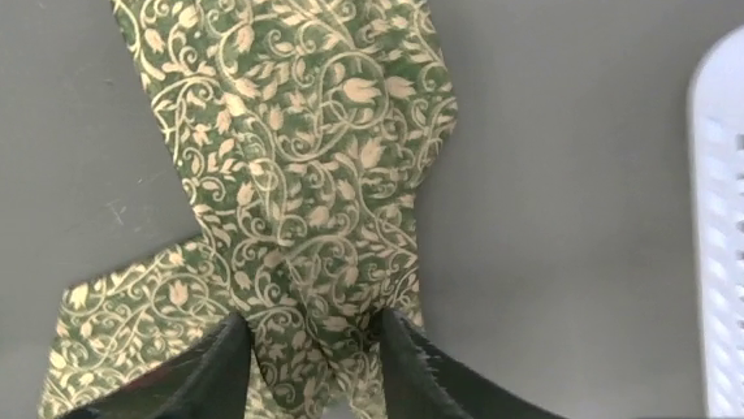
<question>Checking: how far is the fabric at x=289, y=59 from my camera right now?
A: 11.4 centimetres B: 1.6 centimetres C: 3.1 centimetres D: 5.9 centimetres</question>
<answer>A</answer>
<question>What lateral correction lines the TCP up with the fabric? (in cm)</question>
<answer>Left: 0.5 centimetres</answer>
